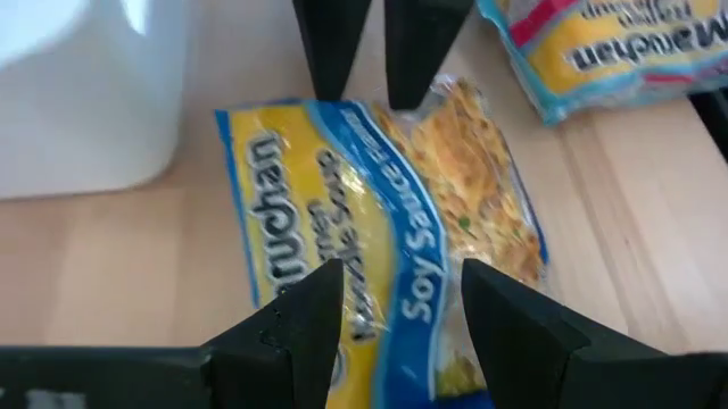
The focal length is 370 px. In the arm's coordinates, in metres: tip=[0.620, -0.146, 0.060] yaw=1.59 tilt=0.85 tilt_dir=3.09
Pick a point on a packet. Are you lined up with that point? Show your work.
Packet: pixel (375, 188)
Where the gripper would land if lowered straight down: (398, 277)
Offset right in the image ≈ -0.006 m
Offset up in the image ≈ 0.031 m
Image right, in the arm's axes = (cos(yaw), sin(yaw)) = (cos(1.59), sin(1.59)) = (-0.019, 1.000)
Image up, in the arm's axes = (-sin(yaw), cos(yaw)) = (-1.000, -0.019)
Move = offset right * image right + offset up * image up = -0.006 * (-0.019, 1.000) + 0.031 * (-1.000, -0.019) = (-0.031, -0.007) m
Goal = tip + move = (0.620, -0.146) + (-0.031, -0.007) = (0.589, -0.153) m
Distance to move = sqrt((-0.031)^2 + (-0.007)^2) = 0.032 m
Lined up (within 0.02 m)? 0.032 >= 0.02, so no
